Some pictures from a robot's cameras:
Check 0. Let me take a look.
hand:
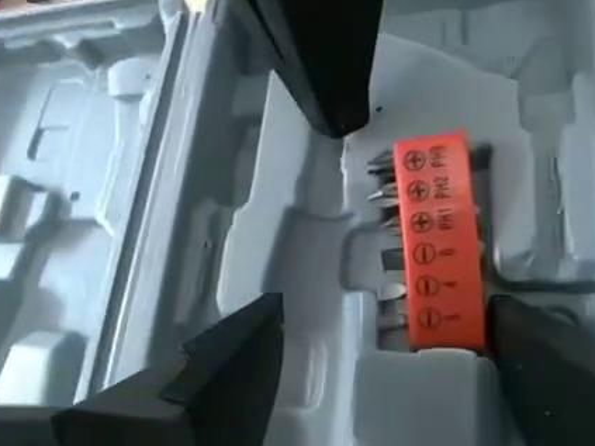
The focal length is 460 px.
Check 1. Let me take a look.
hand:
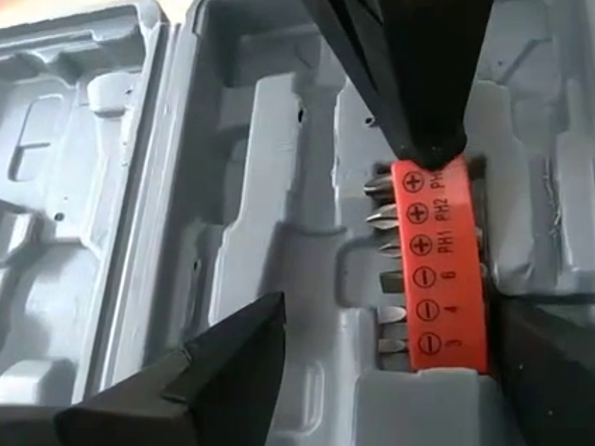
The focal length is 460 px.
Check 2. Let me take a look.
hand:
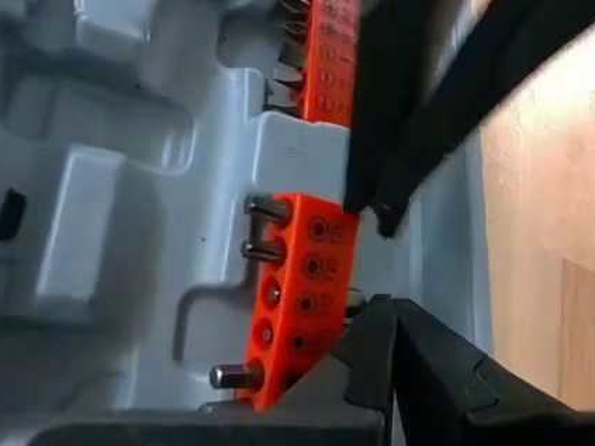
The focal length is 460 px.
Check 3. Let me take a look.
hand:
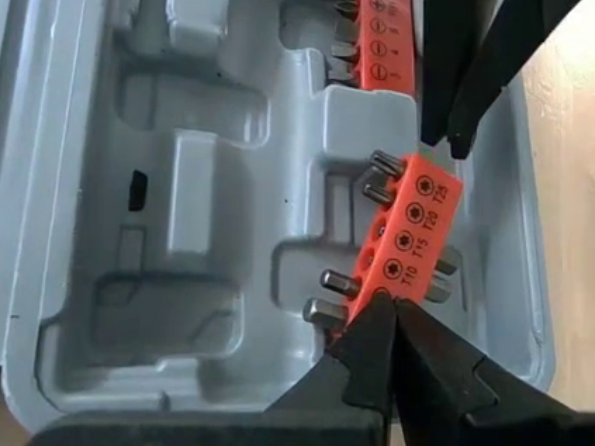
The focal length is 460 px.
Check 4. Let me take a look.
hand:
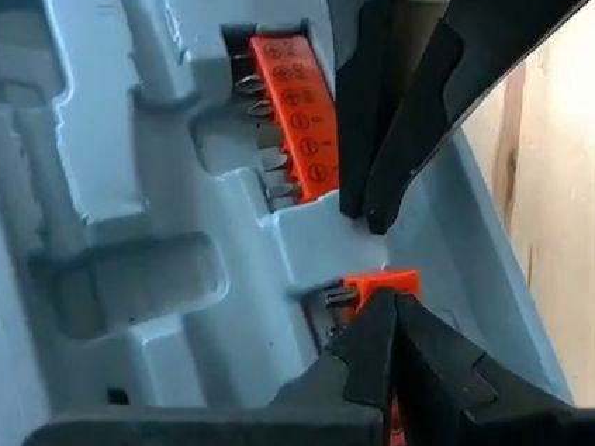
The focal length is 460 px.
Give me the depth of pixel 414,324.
~3.4 inches.
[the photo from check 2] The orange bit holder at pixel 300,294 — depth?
~3.6 inches.
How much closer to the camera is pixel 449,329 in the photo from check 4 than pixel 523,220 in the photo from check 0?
0.8 inches.
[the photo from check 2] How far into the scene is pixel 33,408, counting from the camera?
~3.4 inches.
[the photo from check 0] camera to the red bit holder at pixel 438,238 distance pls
~4.1 inches.
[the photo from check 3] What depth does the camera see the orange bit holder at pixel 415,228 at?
~4.5 inches.
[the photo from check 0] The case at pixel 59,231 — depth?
~6.9 inches.
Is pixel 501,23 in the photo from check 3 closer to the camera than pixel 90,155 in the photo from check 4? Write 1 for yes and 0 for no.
1
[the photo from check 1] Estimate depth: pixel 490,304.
~4.0 inches.
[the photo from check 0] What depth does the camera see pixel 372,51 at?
~4.3 inches.
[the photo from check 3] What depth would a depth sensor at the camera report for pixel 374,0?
~5.3 inches.
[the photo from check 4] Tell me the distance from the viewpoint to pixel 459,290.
~5.9 inches.
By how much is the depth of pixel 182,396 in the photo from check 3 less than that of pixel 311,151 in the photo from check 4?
1.2 inches.
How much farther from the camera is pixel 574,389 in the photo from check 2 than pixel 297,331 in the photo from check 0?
1.1 inches.
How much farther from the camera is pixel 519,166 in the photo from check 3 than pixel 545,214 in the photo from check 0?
1.2 inches.
